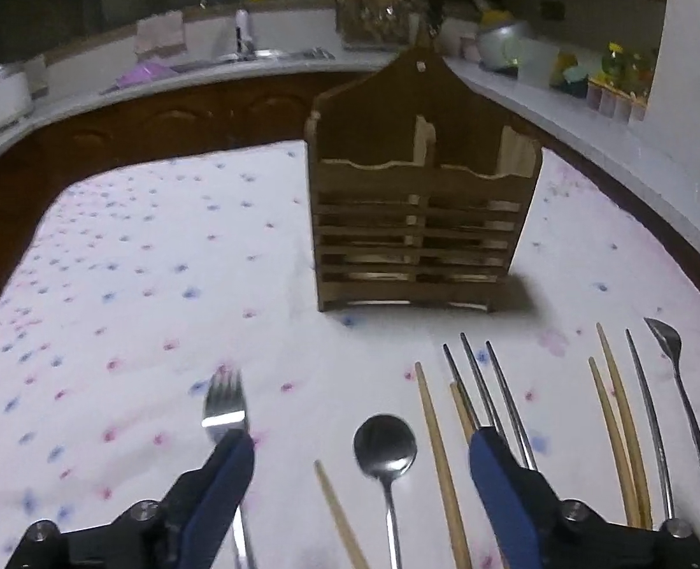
Query: If you measured from the camera, how much farther would the surface at column 248, row 51 be than the surface at column 642, row 396 (centimetres)? Number only.
Result: 113.0
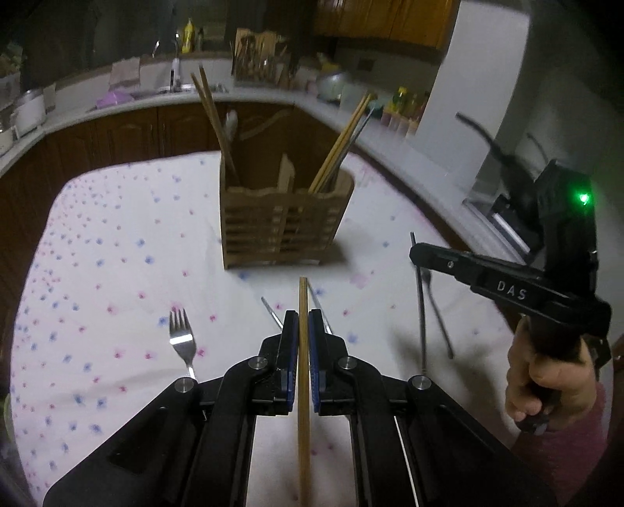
Query: If you measured from the camera, how much farther would the surface at column 183, row 129 be than the surface at column 220, row 371 (centimetres)? Number only.
Result: 78.0
